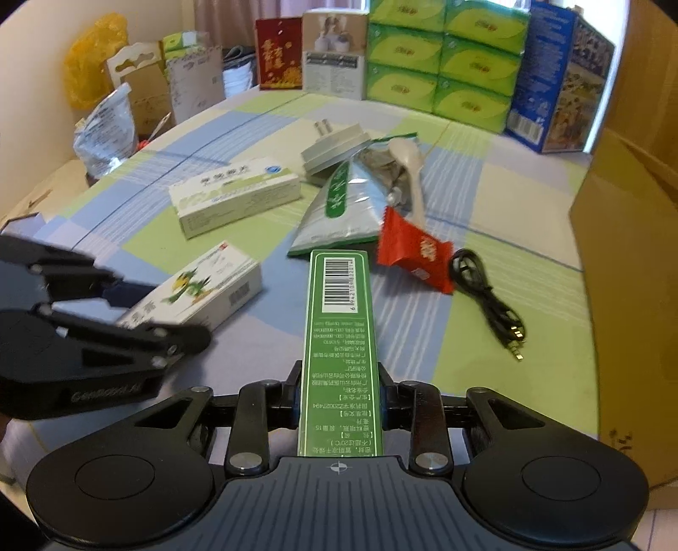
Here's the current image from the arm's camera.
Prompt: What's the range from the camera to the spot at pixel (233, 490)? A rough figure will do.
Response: 5 centimeters.

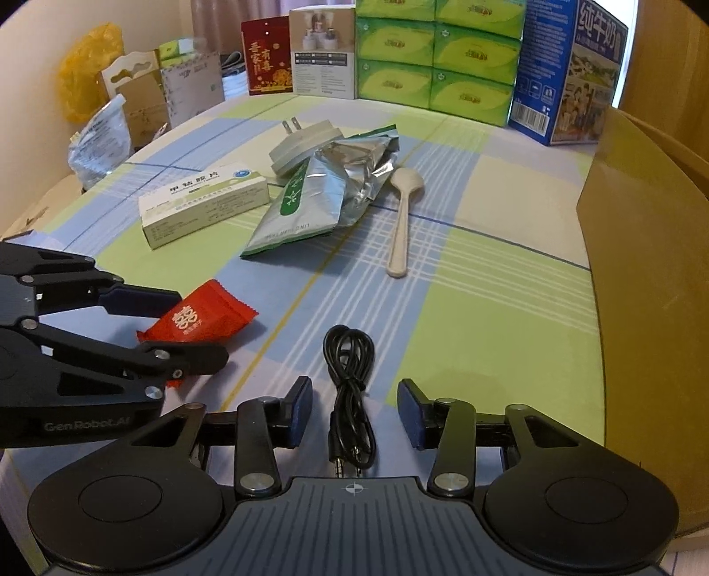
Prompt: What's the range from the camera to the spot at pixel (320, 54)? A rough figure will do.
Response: 46 centimeters.

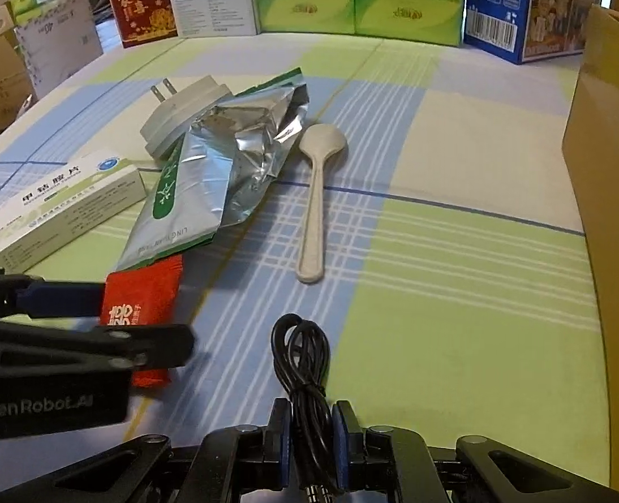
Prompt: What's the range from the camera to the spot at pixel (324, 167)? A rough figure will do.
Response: 29 centimeters.

